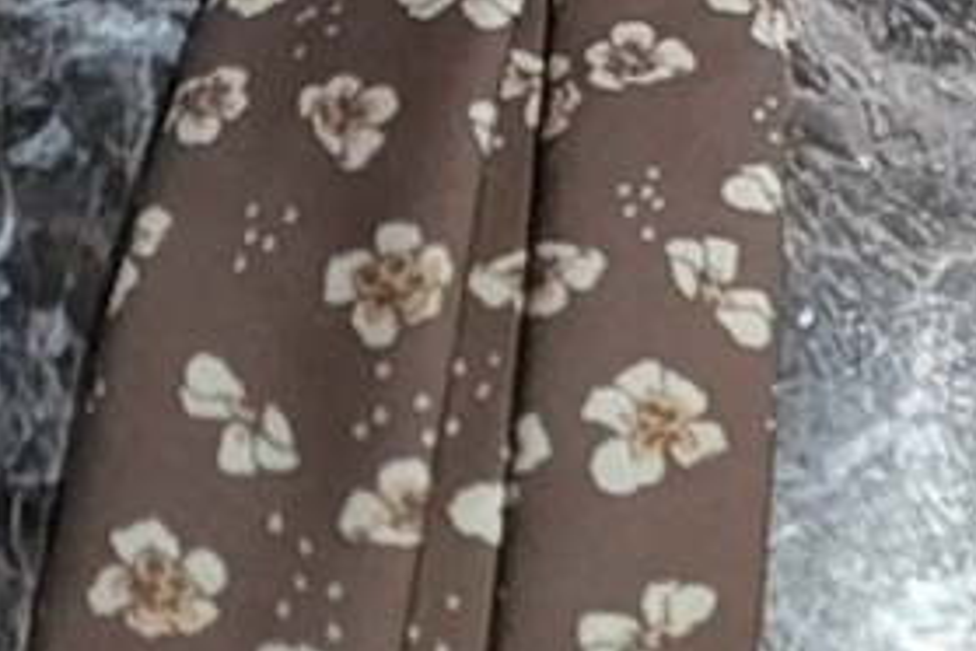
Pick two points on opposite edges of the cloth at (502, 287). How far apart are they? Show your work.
Physical size ≈ 6.2 cm
Edge pixels: (127, 250), (775, 315)
Apparent size = sqrt((775 - 127)^2 + (315 - 250)^2) = 651 px
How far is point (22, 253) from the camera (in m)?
0.118
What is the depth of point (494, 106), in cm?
11.5
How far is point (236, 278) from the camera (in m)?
0.111
